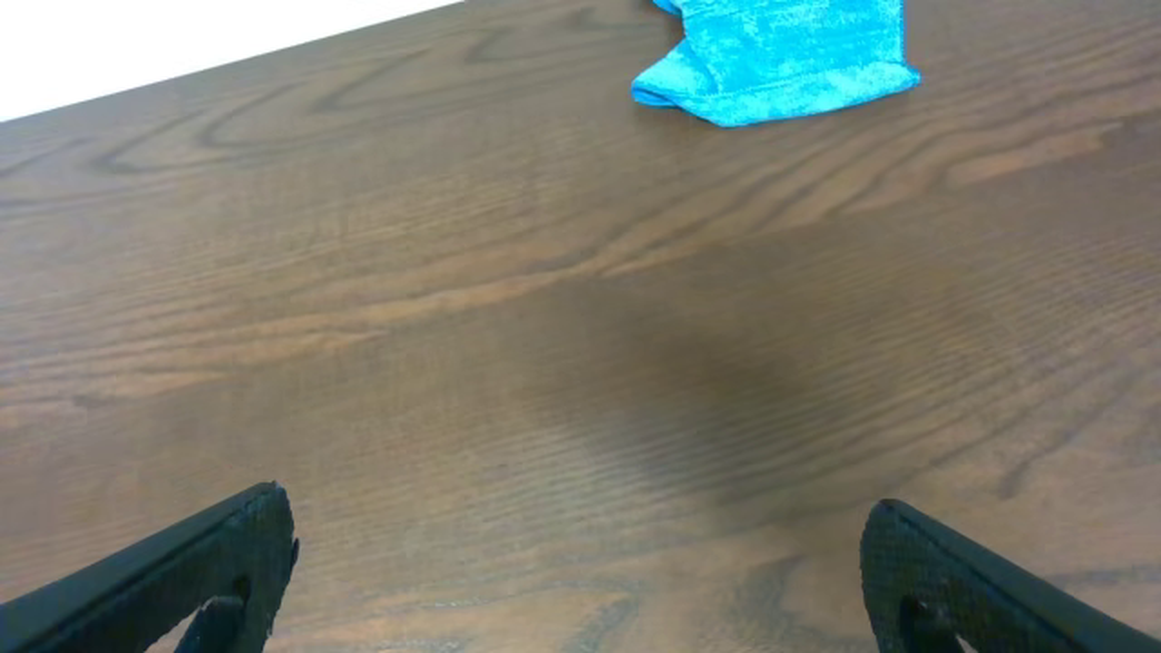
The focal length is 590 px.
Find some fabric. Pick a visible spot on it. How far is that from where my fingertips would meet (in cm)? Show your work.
Where the fingertips would meet: pixel (573, 539), depth: about 9.5 cm
Fabric: pixel (775, 60), depth: about 41.8 cm
Forward = object depth - fingertip depth = 41.8 - 9.5 = 32.3 cm
Right of the fingertips: about 14.3 cm
Down from the fingertips: about -22.3 cm
Total distance = sqrt(forward^2 + right^2 + down^2) = sqrt(32.3^2 + 14.3^2 + (-22.3)^2) = 41.8 cm
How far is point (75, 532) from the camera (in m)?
0.326
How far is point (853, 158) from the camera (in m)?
0.387
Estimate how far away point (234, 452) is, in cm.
33.9
